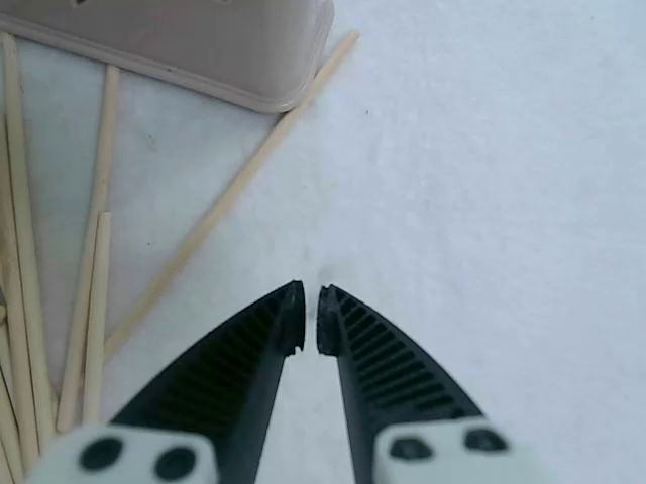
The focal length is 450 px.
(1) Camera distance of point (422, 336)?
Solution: About 197 millimetres.
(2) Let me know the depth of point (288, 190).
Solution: About 202 millimetres.
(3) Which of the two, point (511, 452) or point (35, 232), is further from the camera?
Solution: Point (35, 232).
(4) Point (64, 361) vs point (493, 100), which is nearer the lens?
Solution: Point (64, 361).
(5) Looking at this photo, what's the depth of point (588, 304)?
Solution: About 208 millimetres.
